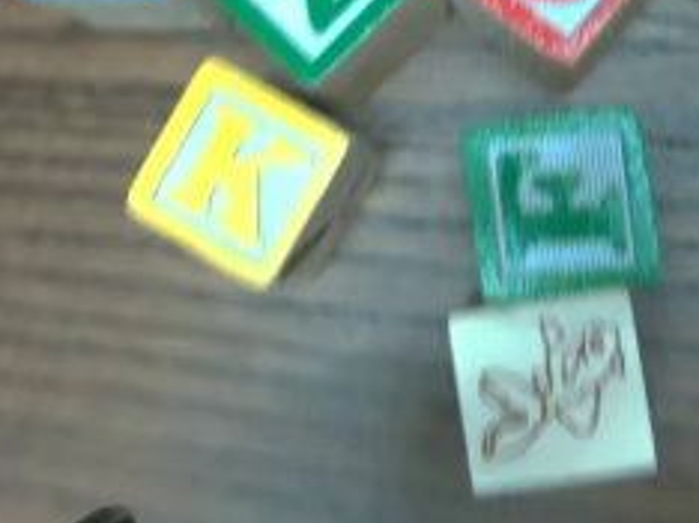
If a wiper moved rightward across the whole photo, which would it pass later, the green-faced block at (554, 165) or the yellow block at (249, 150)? the green-faced block
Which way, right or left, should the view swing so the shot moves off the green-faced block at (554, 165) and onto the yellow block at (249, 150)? left
